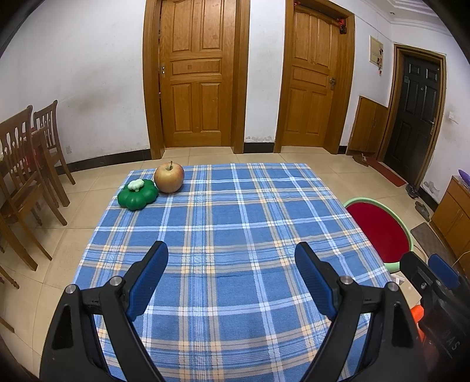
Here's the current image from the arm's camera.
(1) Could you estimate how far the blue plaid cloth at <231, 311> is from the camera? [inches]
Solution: The camera is 7.6 in from the blue plaid cloth at <231, 311>.
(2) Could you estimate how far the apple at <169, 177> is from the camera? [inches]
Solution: The camera is 14.2 in from the apple at <169, 177>.
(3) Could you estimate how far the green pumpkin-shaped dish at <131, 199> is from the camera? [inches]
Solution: The camera is 13.0 in from the green pumpkin-shaped dish at <131, 199>.
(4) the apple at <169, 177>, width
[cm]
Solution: It's about 6.7 cm across.
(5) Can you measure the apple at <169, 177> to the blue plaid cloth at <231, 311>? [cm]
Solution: Roughly 28.1 cm.
